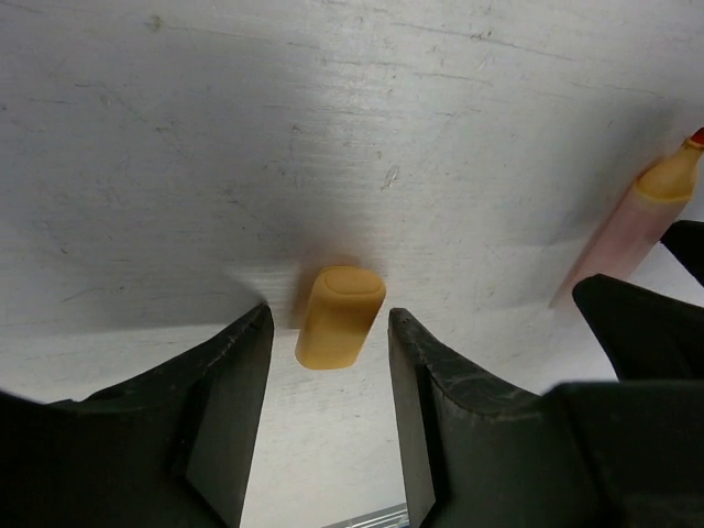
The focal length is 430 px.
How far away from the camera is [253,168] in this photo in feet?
0.358

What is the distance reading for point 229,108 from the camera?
9.6cm

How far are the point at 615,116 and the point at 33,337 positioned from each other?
0.627 ft

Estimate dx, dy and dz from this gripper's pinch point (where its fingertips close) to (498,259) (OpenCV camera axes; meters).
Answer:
(0.067, -0.020, 0.023)

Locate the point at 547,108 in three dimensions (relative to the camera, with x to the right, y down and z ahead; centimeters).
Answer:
(6.0, -4.7, 12.6)

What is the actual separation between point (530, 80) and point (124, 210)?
0.112 metres

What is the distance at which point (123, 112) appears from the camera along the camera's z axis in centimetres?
9.0

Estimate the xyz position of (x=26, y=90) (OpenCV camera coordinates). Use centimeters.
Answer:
(-6.1, -3.4, 8.2)

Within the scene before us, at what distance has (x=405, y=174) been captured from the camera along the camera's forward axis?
0.415 feet

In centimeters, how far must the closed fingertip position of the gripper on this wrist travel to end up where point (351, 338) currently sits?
1.1

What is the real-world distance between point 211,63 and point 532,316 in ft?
0.629

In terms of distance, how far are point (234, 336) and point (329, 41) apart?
0.075 meters

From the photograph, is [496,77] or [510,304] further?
[510,304]

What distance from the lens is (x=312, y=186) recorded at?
11.9 cm

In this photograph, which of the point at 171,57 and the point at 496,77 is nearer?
the point at 171,57

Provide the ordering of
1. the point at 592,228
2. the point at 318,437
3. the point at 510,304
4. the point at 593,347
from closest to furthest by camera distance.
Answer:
the point at 592,228 → the point at 510,304 → the point at 318,437 → the point at 593,347

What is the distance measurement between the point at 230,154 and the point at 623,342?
0.146m

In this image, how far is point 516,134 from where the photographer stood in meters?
0.129

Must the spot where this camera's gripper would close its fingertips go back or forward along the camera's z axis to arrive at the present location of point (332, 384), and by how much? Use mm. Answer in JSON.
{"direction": "forward", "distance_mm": 52}

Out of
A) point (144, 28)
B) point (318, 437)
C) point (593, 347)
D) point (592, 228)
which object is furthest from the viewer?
point (593, 347)

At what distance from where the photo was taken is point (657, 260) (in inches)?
8.65

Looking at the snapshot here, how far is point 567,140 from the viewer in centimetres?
13.8

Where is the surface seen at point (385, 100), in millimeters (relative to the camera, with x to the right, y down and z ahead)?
(10, -42, 108)

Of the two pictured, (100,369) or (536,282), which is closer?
(100,369)

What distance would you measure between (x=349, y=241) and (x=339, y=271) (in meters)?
0.010

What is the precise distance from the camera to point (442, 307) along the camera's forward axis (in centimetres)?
18.5

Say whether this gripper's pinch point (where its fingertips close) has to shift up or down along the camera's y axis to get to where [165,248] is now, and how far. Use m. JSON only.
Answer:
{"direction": "up", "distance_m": 0.022}
